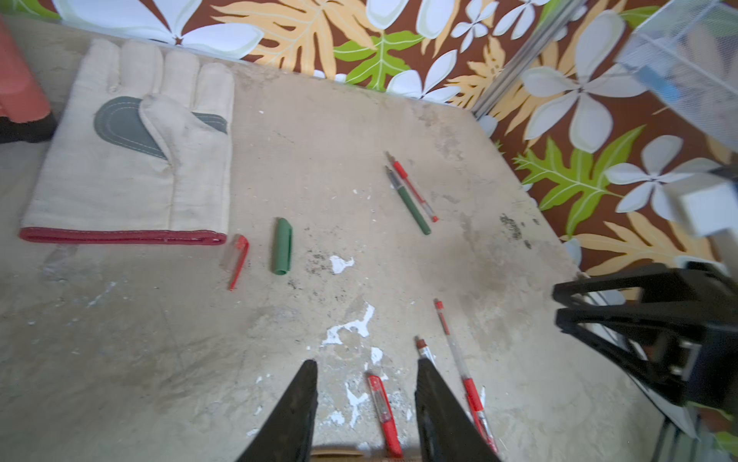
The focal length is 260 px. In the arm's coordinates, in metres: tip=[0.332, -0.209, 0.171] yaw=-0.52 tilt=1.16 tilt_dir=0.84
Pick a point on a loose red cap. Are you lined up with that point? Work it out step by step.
Loose red cap: pixel (237, 258)
Going straight down, the gripper lands at: (281, 408)
Error right in the image ~ -0.064 m
Error up in the image ~ 0.111 m
Image right, in the arm's axes = (cos(yaw), sin(yaw)) = (cos(-0.52), sin(-0.52)) = (0.868, -0.497)
Image up, in the arm's axes = (-sin(yaw), cos(yaw)) = (0.497, 0.868)
Move = error right * image right + error up * image up = -0.064 * (0.868, -0.497) + 0.111 * (0.497, 0.868) = (0.000, 0.128) m
New position = tip + move = (0.332, -0.209) + (0.000, 0.128) = (0.332, -0.081) m
Length of the move = sqrt(0.000**2 + 0.128**2) = 0.128 m
Lined up (within 0.02 m)? 0.128 >= 0.02, so no
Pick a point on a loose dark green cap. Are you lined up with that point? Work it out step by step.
Loose dark green cap: pixel (281, 246)
Going straight down, the gripper lands at: (281, 408)
Error right in the image ~ -0.027 m
Error up in the image ~ 0.128 m
Image right, in the arm's axes = (cos(yaw), sin(yaw)) = (cos(-0.52), sin(-0.52)) = (0.868, -0.497)
Image up, in the arm's axes = (-sin(yaw), cos(yaw)) = (0.497, 0.868)
Move = error right * image right + error up * image up = -0.027 * (0.868, -0.497) + 0.128 * (0.497, 0.868) = (0.040, 0.125) m
New position = tip + move = (0.332, -0.209) + (0.040, 0.125) = (0.372, -0.084) m
Length of the move = sqrt(0.040**2 + 0.125**2) = 0.131 m
Lined up (within 0.02 m)? 0.131 >= 0.02, so no
